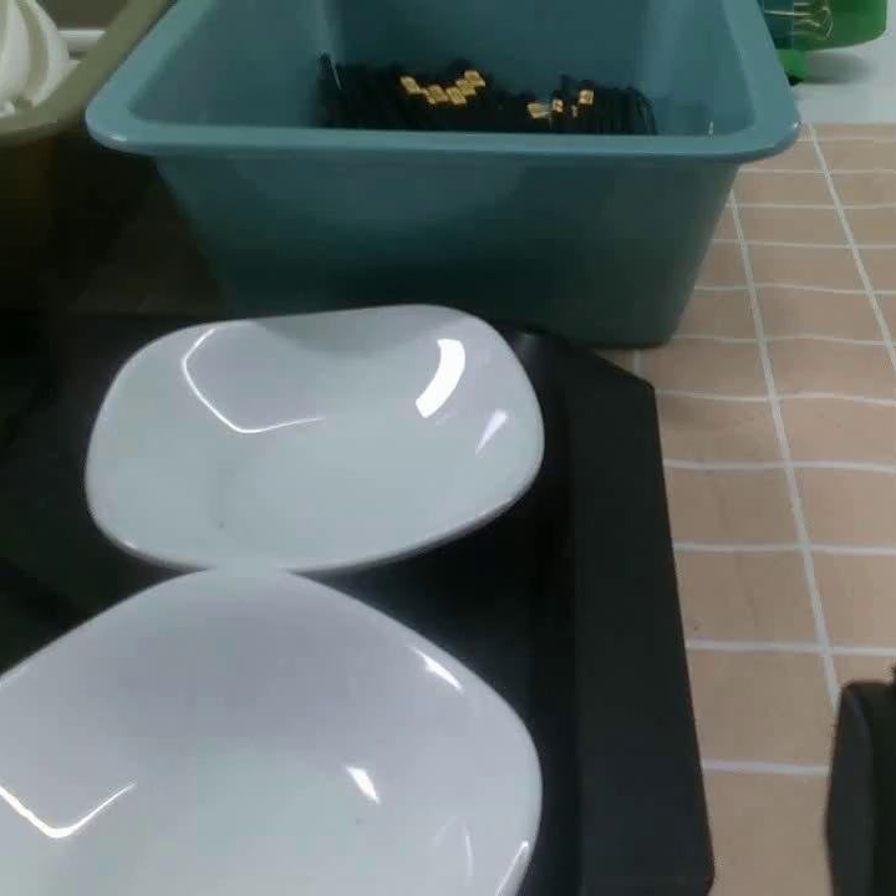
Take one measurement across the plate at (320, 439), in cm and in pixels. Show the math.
Real size ≈ 13.0 cm
Opposite edges: (87, 463), (541, 422)
Size in pixels = √((541 - 87)² + (463 - 422)²) = 456 px
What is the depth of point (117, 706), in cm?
27.0
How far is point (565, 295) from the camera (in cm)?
41.5
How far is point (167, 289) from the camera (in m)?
0.47
